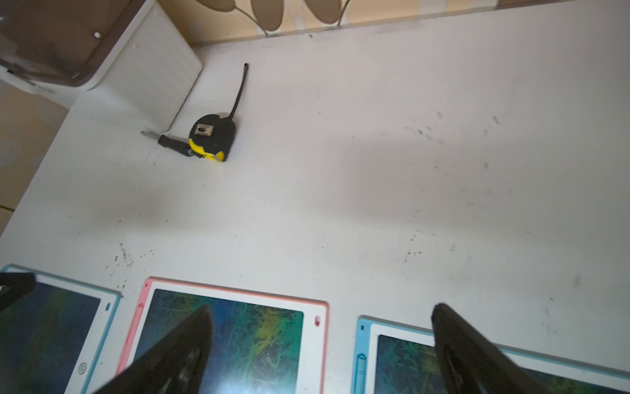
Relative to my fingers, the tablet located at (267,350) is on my left.
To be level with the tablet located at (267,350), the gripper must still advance 0.099 m.
